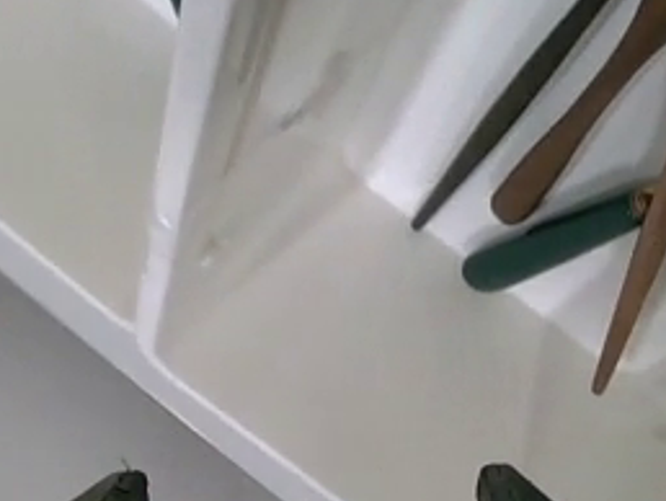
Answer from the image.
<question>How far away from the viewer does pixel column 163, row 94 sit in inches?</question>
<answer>13.5</answer>
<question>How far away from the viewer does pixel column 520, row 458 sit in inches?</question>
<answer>12.5</answer>
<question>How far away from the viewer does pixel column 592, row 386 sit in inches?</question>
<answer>12.7</answer>
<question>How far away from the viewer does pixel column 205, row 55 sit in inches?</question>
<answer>6.8</answer>
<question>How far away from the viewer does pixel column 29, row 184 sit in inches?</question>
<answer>12.7</answer>
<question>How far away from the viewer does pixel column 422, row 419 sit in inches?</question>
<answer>12.4</answer>
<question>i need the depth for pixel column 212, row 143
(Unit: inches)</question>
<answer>8.2</answer>
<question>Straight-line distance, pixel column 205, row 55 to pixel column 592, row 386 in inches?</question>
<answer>7.7</answer>
